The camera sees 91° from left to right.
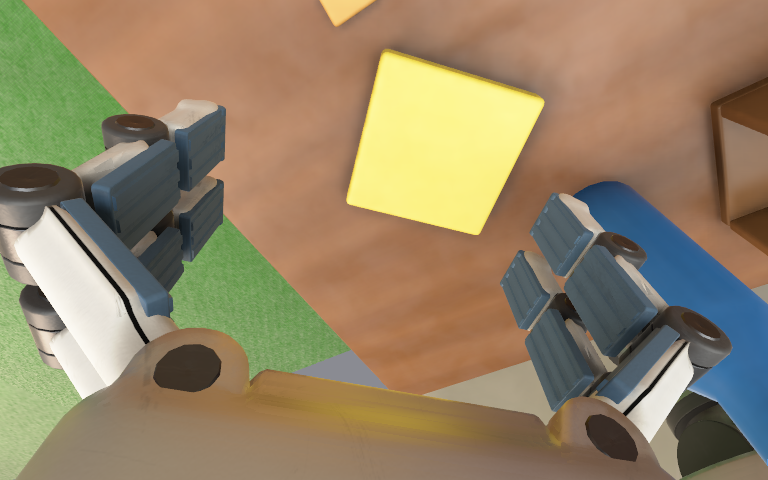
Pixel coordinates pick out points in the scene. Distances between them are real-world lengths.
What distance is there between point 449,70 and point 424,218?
8.7 centimetres

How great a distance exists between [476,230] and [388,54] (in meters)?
0.118

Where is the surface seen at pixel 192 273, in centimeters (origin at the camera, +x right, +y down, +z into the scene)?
(-66.0, 11.6, 130.3)

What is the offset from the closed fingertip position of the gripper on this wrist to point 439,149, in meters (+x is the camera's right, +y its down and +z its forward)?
(0.032, -0.038, 0.065)

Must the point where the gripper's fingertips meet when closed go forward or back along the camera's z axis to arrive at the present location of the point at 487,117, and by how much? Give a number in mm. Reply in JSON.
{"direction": "forward", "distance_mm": 55}

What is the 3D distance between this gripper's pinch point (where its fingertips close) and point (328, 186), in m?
0.104

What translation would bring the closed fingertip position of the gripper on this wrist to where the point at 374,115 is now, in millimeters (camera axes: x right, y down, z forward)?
(-4, -54, 55)

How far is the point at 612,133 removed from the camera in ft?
0.729

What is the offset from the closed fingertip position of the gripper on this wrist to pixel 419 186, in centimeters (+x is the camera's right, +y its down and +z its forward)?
(2.2, -1.9, 7.9)

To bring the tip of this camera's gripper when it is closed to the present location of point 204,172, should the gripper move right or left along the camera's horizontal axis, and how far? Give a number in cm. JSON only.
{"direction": "left", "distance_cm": 5.7}

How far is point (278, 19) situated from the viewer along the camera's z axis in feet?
0.629

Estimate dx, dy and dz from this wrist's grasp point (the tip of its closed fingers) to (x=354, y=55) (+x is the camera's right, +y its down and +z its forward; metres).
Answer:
(-0.015, -0.085, 0.052)

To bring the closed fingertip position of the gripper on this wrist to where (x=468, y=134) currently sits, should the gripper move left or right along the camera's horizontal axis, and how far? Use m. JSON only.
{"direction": "right", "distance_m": 0.047}

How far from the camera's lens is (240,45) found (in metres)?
0.199

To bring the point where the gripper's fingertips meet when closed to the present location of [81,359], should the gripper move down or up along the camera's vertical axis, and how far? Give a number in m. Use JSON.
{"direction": "down", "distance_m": 0.038}

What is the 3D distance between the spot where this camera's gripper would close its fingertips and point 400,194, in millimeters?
84

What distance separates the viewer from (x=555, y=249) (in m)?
0.134

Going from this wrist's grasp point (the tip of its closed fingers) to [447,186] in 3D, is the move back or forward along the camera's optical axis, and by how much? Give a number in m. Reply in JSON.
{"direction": "forward", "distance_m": 0.078}

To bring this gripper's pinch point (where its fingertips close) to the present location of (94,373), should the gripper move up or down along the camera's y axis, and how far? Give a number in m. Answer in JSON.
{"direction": "down", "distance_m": 0.041}

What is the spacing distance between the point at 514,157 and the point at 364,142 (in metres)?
0.086
